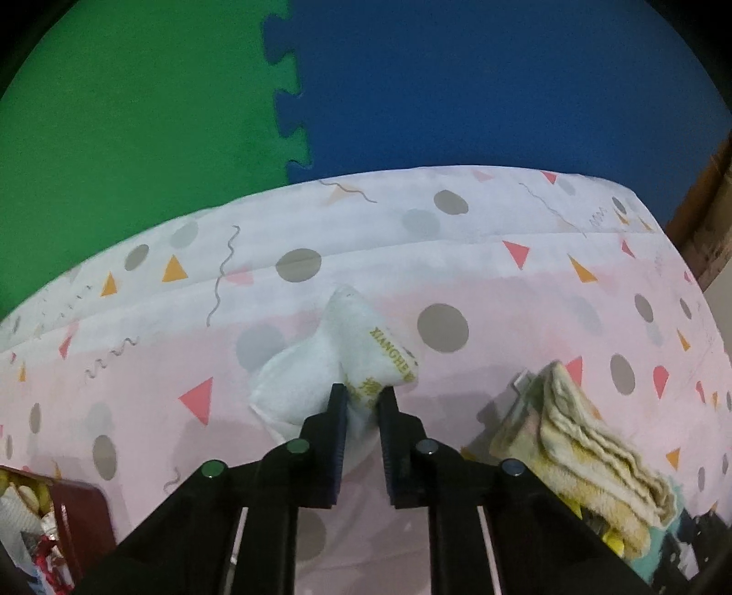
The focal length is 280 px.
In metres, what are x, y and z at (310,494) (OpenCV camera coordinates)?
(-0.014, 0.049, 0.064)

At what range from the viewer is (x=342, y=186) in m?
0.229

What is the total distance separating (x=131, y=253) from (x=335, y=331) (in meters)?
0.231

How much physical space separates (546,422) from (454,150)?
264 mm

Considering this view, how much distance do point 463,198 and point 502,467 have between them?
0.726 feet

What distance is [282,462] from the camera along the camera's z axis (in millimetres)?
69

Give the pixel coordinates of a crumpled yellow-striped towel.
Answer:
(590, 453)

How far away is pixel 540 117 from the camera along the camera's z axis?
8.21 inches

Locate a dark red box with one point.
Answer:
(83, 517)

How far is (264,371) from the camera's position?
0.143 m

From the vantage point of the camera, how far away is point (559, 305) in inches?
6.57

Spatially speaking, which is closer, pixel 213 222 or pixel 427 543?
pixel 427 543

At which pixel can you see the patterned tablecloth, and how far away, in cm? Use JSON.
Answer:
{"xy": [458, 275], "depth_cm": 18.0}

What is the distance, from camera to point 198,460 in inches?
4.68

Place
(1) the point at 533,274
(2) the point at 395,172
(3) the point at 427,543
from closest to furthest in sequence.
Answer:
(3) the point at 427,543 → (1) the point at 533,274 → (2) the point at 395,172

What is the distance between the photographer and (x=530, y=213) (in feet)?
0.721

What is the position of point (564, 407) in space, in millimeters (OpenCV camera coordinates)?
(83, 38, 89)

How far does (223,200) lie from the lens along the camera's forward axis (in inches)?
9.25

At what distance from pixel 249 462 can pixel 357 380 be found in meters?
0.072

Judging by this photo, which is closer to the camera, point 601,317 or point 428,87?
point 601,317

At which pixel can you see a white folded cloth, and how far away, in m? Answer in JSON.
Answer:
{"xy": [320, 366], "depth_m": 0.131}
